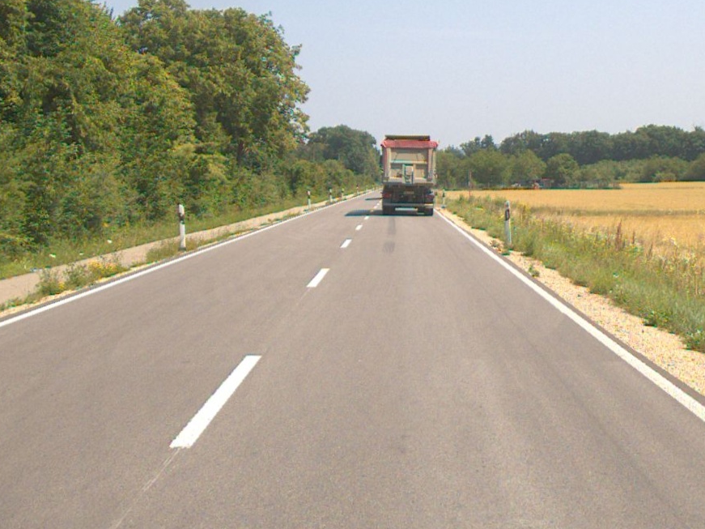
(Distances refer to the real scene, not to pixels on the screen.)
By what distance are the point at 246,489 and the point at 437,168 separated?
5411cm

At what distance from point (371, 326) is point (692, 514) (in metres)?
8.35

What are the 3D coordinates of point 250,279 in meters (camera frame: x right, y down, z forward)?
(-1.66, 0.23, 21.62)

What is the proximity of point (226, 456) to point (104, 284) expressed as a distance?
1569 cm

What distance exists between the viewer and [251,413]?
8854 mm

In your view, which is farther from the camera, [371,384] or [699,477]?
[371,384]

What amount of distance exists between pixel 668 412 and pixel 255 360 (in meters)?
3.93

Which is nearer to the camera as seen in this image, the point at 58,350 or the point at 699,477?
the point at 699,477

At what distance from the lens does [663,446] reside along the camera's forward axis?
7.88 meters

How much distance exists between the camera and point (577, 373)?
10.8m

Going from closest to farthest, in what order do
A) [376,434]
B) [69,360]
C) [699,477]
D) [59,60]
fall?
[699,477]
[376,434]
[69,360]
[59,60]

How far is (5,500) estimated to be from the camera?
659 cm

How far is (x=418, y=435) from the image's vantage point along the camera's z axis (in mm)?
8231

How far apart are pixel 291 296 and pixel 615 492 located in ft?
37.6

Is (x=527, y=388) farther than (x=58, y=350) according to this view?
No

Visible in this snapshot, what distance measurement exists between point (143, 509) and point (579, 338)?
25.1 ft

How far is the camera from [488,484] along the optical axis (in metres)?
6.86

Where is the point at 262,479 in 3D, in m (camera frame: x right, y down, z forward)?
(-0.47, 1.07, 6.98)

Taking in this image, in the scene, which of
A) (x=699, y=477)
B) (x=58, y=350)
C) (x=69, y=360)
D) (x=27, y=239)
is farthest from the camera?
(x=27, y=239)

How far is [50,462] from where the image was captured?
7.52 m

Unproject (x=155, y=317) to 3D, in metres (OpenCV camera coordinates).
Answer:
(-2.33, 0.60, 15.72)

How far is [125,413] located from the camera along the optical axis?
29.8 ft

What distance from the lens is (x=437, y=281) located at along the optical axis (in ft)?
67.5
